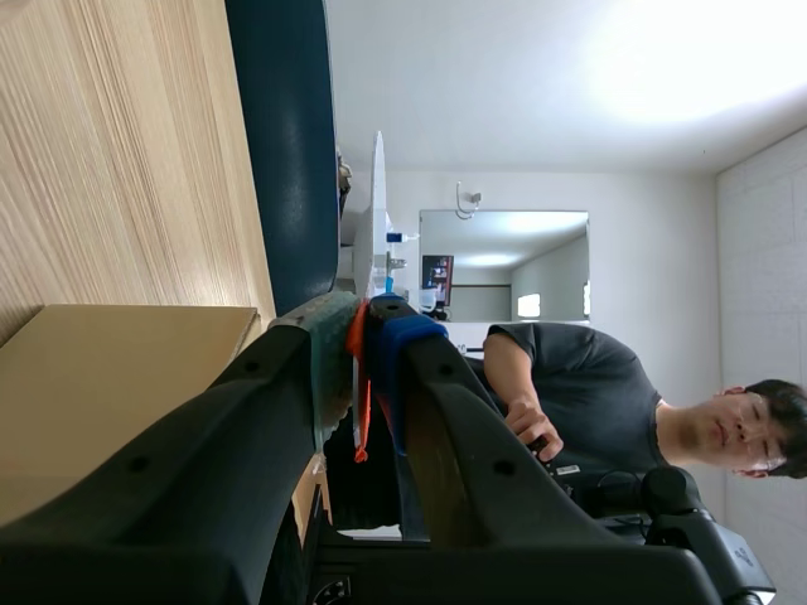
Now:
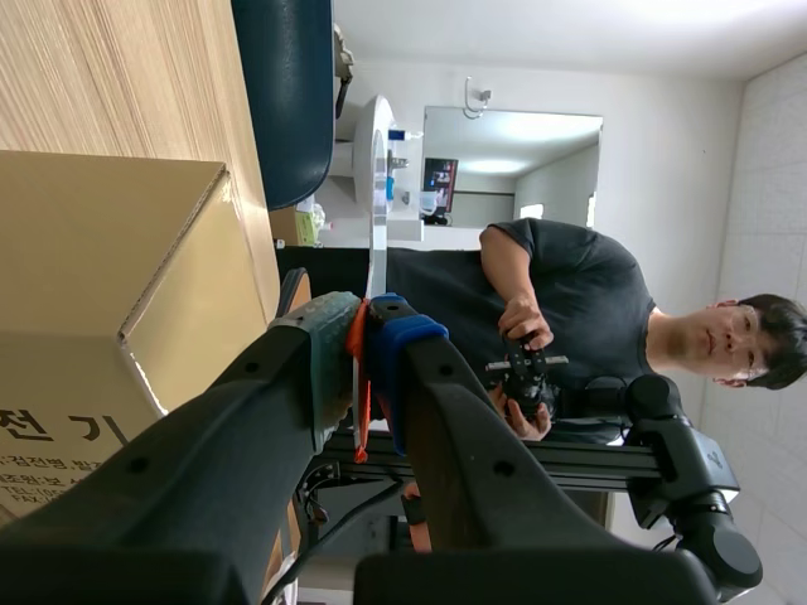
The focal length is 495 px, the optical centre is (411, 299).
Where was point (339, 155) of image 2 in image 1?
[341, 261]
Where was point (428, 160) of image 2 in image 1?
[424, 258]
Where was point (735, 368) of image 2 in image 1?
[753, 459]
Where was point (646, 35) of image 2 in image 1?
[619, 139]
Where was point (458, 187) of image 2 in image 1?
[455, 281]
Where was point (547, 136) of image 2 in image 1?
[538, 231]
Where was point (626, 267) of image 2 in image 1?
[626, 361]
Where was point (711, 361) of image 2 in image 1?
[727, 452]
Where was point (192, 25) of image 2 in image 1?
[216, 171]
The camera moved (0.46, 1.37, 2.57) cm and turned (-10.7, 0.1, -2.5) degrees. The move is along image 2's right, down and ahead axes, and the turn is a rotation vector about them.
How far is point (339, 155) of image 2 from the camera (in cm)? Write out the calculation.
Match in image 1: (341, 261)
Lens distortion: small
With the camera's turn undone = (341, 261) rotated by (10.7, -0.1, 2.5) degrees = (342, 162)
Parallax in y = 162 - 155 = 7 px, too small to triangulate
Depth ≈ 225.5 cm
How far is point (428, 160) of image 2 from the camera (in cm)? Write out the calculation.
Match in image 1: (424, 258)
Lens distortion: small
With the camera's turn undone = (424, 258) rotated by (10.7, -0.1, 2.5) degrees = (427, 163)
Parallax in y = 163 - 160 = 3 px, too small to triangulate
Depth ≈ 273.8 cm
